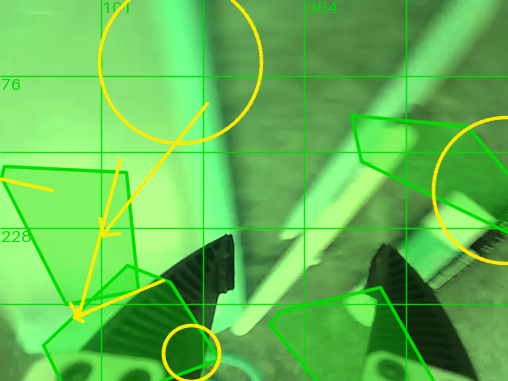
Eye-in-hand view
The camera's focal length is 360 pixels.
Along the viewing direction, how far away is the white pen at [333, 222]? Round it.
7 inches

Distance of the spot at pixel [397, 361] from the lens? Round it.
3 inches

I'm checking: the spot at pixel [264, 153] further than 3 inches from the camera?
yes

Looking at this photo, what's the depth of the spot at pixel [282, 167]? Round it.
7 inches

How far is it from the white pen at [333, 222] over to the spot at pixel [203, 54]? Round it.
4 inches

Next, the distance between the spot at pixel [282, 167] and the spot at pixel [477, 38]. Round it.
4 inches

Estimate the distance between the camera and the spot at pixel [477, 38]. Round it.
6 inches

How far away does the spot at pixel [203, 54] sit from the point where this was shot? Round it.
6 inches

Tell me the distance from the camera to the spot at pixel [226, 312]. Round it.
8 inches

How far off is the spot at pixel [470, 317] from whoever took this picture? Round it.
8 inches

